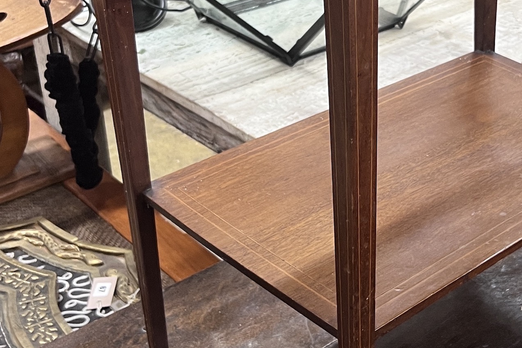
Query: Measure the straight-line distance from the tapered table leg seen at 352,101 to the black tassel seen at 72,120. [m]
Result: 0.88 metres
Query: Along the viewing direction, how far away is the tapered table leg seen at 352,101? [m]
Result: 0.97 metres
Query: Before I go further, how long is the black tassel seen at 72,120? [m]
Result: 0.18 metres
